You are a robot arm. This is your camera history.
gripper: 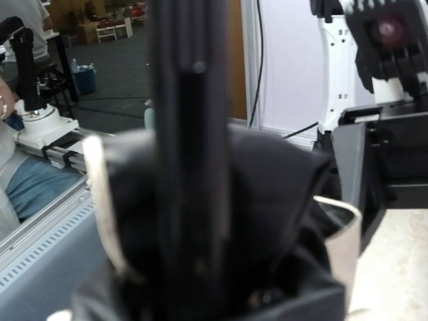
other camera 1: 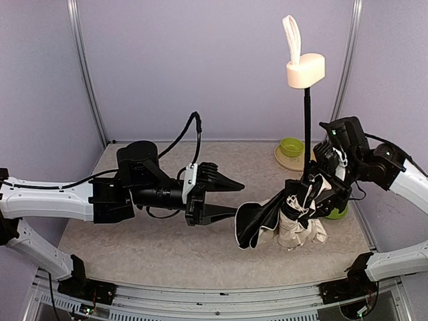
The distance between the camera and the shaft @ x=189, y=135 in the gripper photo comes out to 5.2 cm.
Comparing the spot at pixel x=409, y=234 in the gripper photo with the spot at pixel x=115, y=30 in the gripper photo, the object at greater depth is the spot at pixel x=115, y=30 in the gripper photo.
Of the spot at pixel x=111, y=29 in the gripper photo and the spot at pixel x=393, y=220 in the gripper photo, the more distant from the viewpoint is the spot at pixel x=111, y=29 in the gripper photo.
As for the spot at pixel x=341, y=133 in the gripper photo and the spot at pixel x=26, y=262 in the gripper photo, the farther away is the spot at pixel x=26, y=262 in the gripper photo.
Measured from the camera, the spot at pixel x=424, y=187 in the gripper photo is 18.7 cm away.
